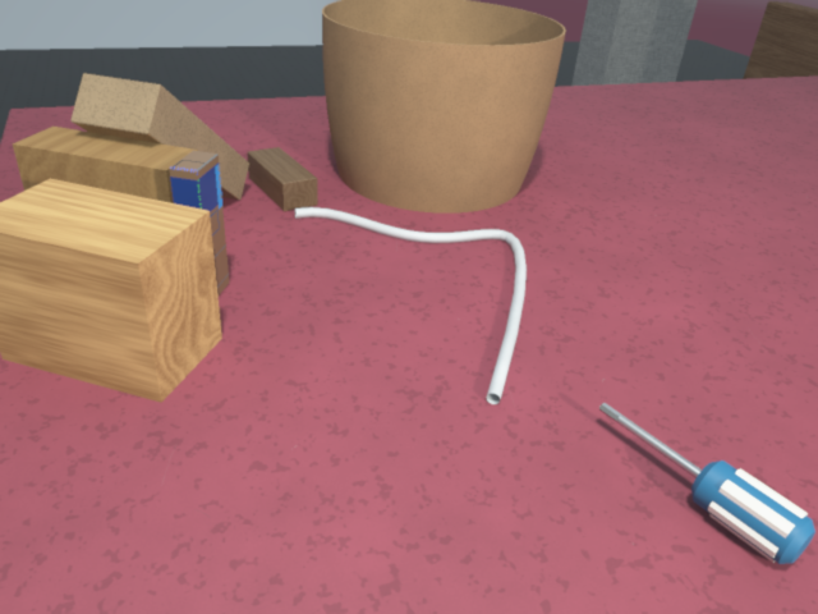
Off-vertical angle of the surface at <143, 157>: 90°
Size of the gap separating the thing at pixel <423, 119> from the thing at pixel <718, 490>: 21.8 centimeters
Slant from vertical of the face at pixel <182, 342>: 0°
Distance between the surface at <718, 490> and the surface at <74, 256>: 26.8 centimeters
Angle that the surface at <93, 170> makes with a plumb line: 0°
